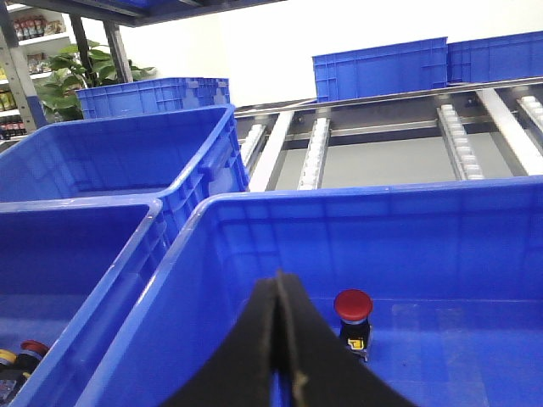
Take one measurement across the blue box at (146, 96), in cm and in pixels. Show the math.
Physical size ≈ 69.2 cm
Edges: (81, 104), (228, 87)
Apparent size = √((228 - 81)² + (104 - 87)²) = 148 px
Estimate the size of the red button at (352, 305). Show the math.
Physical size ≈ 3.7 cm
Edges: (334, 305), (372, 305)
Apparent size = 372 - 334 = 38 px
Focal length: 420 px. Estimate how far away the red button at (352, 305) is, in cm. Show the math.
Depth = focal length · physical size / apparent size = 420 · 3.7 / 38 = 40.9 cm
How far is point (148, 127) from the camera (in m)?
0.83
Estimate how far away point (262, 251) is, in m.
0.51
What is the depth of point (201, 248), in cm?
45.8
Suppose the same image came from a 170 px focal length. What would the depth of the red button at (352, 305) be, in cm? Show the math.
Depth = focal length · physical size / apparent size = 170 · 3.7 / 38 = 16.6 cm
